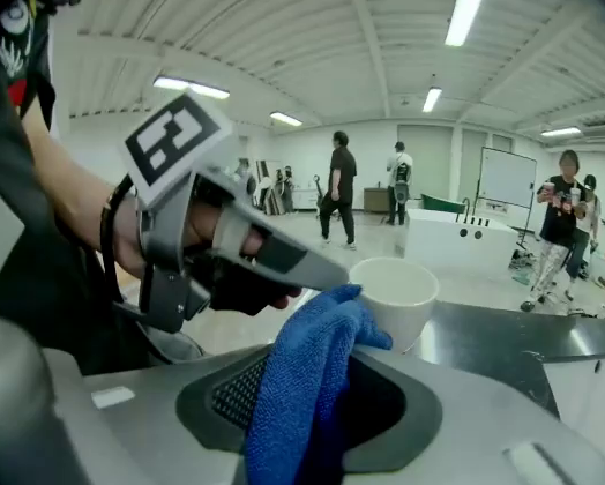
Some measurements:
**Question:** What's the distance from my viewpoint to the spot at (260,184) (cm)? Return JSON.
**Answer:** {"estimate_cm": 473.4}

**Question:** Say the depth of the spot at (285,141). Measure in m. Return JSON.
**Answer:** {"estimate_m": 5.112}

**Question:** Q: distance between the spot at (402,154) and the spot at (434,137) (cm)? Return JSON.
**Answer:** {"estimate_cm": 204.7}

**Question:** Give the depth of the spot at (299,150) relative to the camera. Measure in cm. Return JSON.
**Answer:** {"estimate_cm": 498.5}

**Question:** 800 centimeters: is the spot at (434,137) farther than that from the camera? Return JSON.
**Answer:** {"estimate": false}

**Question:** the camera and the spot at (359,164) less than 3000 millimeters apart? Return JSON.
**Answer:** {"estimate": false}

